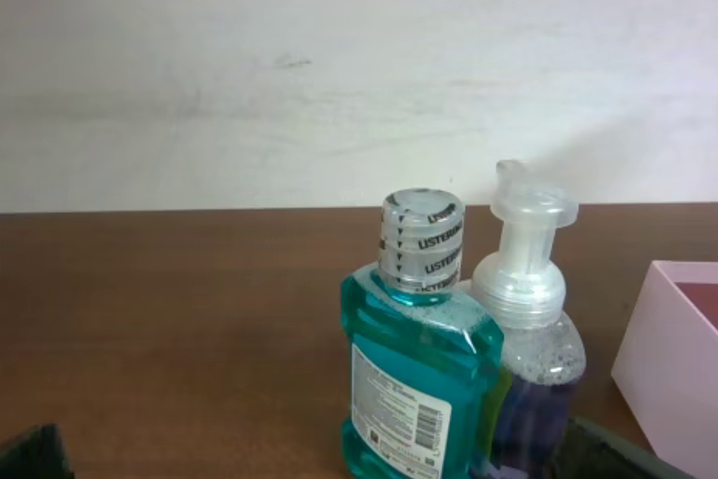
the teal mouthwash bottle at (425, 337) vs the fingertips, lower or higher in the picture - Higher.
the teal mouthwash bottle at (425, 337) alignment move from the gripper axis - 4.4 centimeters right / 3.9 centimeters down.
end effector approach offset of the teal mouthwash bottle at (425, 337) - 9.6 centimeters.
